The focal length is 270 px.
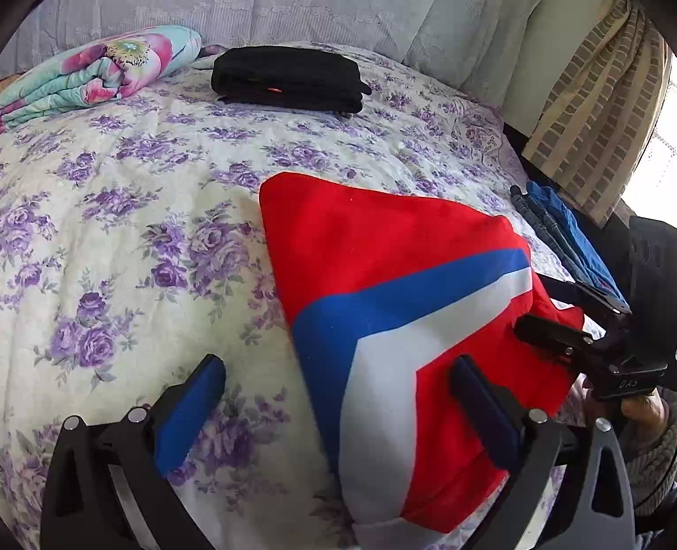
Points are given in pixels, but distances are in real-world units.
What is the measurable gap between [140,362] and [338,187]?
0.468 feet

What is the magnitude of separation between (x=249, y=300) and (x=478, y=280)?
11.7 centimetres

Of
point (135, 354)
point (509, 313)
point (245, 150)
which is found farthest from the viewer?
point (245, 150)

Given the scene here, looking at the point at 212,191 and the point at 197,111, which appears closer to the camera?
the point at 212,191

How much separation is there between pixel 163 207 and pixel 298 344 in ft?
0.442

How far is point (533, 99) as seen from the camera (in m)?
0.647

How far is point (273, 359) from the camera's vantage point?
0.108 m

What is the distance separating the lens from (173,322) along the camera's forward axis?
0.106 meters

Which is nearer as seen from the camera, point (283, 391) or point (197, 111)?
point (283, 391)

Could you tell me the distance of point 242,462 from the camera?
76 millimetres

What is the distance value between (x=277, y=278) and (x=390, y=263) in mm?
53

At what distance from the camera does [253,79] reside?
308mm

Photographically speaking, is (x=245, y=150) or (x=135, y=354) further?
(x=245, y=150)

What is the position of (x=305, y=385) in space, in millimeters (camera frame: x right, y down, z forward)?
(-13, 45, 104)

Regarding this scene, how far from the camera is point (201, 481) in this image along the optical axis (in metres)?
0.065

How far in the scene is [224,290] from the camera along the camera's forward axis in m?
0.125

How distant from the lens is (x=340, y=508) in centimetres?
7.3

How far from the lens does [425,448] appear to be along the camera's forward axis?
0.264 feet

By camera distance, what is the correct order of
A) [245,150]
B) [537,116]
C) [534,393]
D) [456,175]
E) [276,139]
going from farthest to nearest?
[537,116]
[456,175]
[276,139]
[245,150]
[534,393]

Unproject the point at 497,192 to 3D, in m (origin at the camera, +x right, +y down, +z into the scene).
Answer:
(0.315, -0.166, 0.458)

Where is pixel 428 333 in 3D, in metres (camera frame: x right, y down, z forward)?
(0.037, 0.024, 0.107)

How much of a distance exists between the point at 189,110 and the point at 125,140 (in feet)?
0.420

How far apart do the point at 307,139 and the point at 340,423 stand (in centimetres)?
30.2
